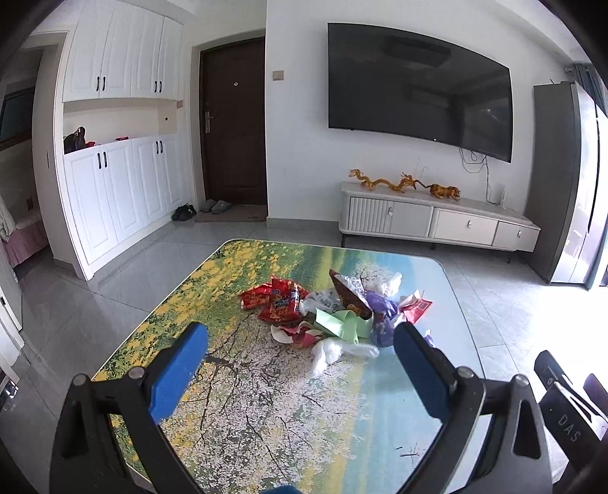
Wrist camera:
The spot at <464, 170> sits 5 feet from the camera.
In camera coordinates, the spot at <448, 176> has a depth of 5 feet.
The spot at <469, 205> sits 4 feet from the camera.
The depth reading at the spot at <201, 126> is 7 feet.
